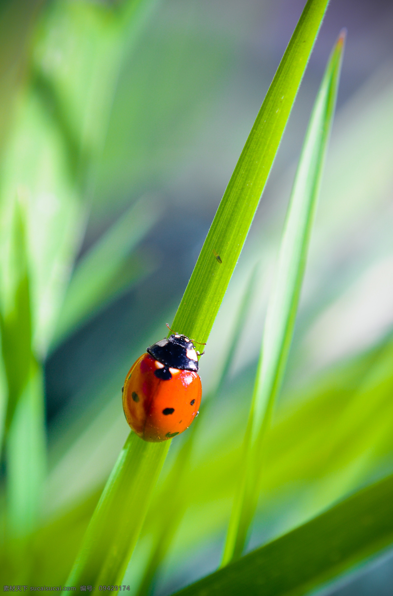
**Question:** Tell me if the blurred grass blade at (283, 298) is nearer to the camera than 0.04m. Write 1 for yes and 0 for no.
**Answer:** 1

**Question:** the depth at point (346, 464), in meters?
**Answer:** Its depth is about 0.035m.

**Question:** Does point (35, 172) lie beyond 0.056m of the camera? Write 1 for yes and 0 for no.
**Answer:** 0

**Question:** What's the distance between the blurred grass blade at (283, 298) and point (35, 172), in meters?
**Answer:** I get 0.029m.

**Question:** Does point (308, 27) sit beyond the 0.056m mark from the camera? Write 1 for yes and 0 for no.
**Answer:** 0

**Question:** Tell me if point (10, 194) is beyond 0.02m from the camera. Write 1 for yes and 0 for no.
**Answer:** 1

